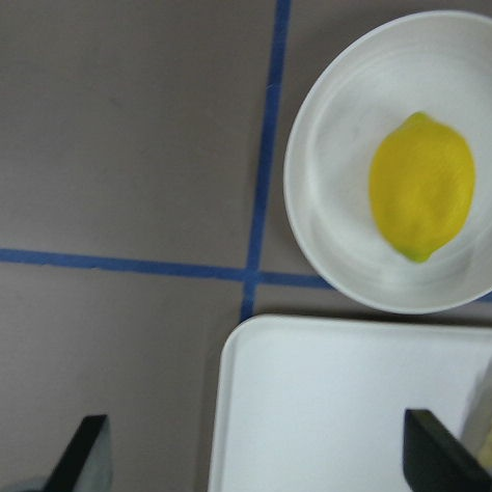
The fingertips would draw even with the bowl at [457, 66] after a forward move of eighteen centimetres.
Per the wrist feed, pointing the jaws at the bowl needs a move up.
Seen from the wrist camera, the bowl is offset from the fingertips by fifteen centimetres right.
